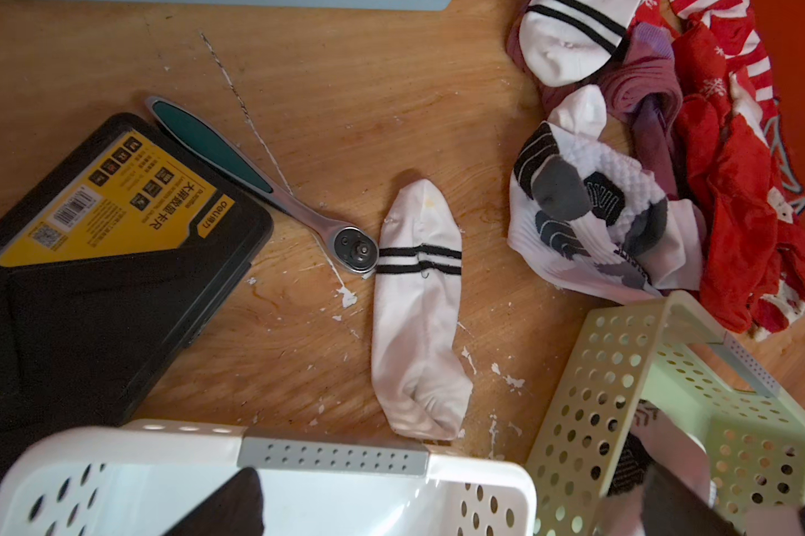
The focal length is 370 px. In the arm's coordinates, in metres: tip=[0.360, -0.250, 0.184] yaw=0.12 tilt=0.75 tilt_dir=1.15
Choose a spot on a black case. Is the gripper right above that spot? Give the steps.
Black case: at (44, 347)
Where the gripper would land: (342, 395)
Gap right in the picture ≈ -0.134 m
Gap up in the picture ≈ 0.031 m
Picture right, in the arm's axes = (cos(yaw), sin(yaw)) = (cos(0.12), sin(0.12)) = (0.993, 0.120)
Picture up, in the arm's axes = (-sin(yaw), cos(yaw)) = (-0.120, 0.993)
Move = gap right · picture right + gap up · picture up = -0.134 · (0.993, 0.120) + 0.031 · (-0.120, 0.993) = (-0.137, 0.015) m
Target = tip + move = (0.360, -0.250) + (-0.137, 0.015) = (0.223, -0.235) m
Length of the move = √((-0.137)² + 0.015²) = 0.138 m
Lined up (within 0.02 m)? 0.138 ≥ 0.02, so no
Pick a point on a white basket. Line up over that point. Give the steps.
White basket: at (400, 528)
Where the gripper would land: (342, 395)
Gap right in the picture ≈ 0.041 m
Gap up in the picture ≈ -0.081 m
Picture right, in the arm's axes = (cos(yaw), sin(yaw)) = (cos(0.12), sin(0.12)) = (0.993, 0.120)
Picture up, in the arm's axes = (-sin(yaw), cos(yaw)) = (-0.120, 0.993)
Move = gap right · picture right + gap up · picture up = 0.041 · (0.993, 0.120) + (-0.081) · (-0.120, 0.993) = (0.050, -0.076) m
Target = tip + move = (0.360, -0.250) + (0.050, -0.076) = (0.410, -0.326) m
Length of the move = √(0.050² + (-0.076)²) = 0.091 m
Lined up to begin with (within 0.02 m)? 0.091 ≥ 0.02, so no
